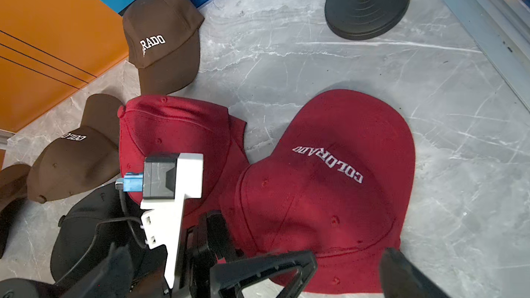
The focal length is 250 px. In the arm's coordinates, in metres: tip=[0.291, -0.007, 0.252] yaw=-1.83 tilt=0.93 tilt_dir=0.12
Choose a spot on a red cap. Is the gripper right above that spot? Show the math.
Red cap: at (322, 197)
Going straight down, the gripper lands at: (345, 239)
Gap right in the picture ≈ -0.001 m
Gap up in the picture ≈ 0.035 m
Picture right, in the arm's axes = (cos(yaw), sin(yaw)) = (cos(-1.83), sin(-1.83)) = (-0.256, -0.967)
Picture up, in the arm's axes = (-sin(yaw), cos(yaw)) = (0.967, -0.256)
Move = gap right * picture right + gap up * picture up = -0.001 * (-0.256, -0.967) + 0.035 * (0.967, -0.256) = (0.034, -0.008) m
Goal = tip + move = (0.291, -0.007) + (0.034, -0.008) = (0.325, -0.015) m
Distance to move = sqrt(0.034^2 + (-0.008)^2) = 0.035 m
Lined up (within 0.02 m)? 0.035 >= 0.02, so no
